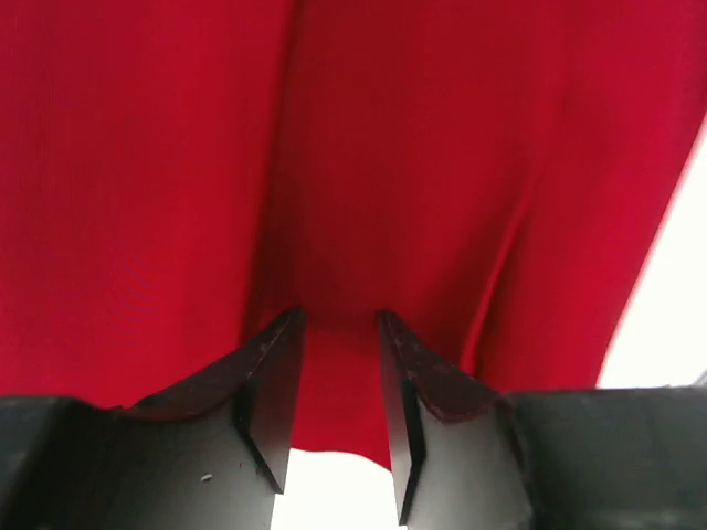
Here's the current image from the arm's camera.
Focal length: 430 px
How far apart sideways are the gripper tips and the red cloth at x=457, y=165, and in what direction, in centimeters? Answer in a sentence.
The side offset from the fingertips to the red cloth at x=457, y=165 works out to 3.8 centimeters right.
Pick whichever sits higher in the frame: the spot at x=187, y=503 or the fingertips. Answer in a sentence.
The fingertips are higher in the frame.
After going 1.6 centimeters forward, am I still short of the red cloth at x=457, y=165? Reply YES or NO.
YES
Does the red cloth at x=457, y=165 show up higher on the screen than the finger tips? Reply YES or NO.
YES.
